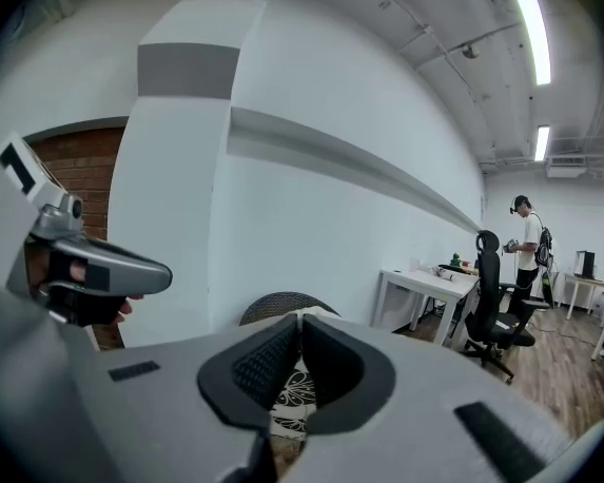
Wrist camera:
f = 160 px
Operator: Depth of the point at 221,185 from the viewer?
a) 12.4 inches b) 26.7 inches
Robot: b
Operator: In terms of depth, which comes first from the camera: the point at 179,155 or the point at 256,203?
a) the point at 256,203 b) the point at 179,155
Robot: b
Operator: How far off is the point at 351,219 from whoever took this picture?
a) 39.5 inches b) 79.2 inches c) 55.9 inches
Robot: a
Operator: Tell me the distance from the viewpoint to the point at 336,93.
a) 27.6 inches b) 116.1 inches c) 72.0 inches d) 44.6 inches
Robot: a
